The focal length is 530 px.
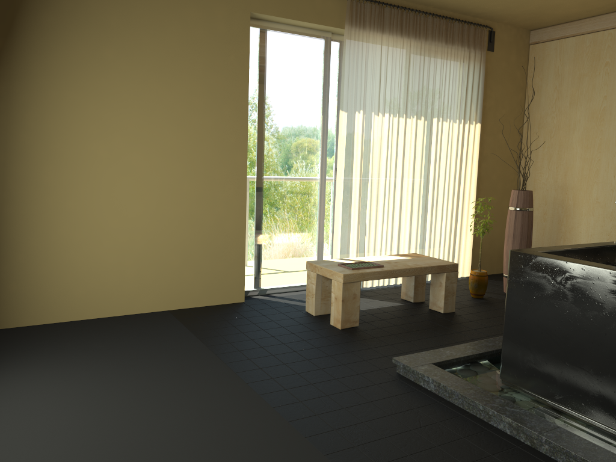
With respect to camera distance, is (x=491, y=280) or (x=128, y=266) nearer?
(x=128, y=266)

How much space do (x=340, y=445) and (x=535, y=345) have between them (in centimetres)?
114

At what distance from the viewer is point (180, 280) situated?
4.12 m

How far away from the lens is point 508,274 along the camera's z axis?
2806 mm

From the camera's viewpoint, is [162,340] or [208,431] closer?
[208,431]

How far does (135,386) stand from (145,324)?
105 cm

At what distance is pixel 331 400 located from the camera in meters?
2.65

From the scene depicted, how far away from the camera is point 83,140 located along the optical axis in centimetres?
366

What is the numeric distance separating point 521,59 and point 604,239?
2082mm

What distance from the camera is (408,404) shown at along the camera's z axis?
104 inches

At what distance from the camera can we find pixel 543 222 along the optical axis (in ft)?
18.7

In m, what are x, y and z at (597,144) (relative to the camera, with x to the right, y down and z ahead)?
(2.80, -0.76, 5.16)

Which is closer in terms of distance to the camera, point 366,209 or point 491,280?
point 366,209

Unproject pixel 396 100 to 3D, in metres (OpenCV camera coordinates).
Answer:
(0.82, -1.12, 4.91)

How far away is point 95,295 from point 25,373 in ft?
3.34

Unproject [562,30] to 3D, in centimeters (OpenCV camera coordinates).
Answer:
(259, -195, 543)

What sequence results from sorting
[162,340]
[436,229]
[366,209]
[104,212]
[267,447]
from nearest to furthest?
[267,447] → [162,340] → [104,212] → [366,209] → [436,229]

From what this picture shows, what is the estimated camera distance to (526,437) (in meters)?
2.29

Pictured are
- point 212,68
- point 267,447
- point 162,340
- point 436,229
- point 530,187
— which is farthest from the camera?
point 530,187

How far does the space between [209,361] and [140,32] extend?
232cm

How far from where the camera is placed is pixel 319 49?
15.4 ft

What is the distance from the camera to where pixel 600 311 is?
2.38m

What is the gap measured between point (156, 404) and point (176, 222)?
5.79 feet
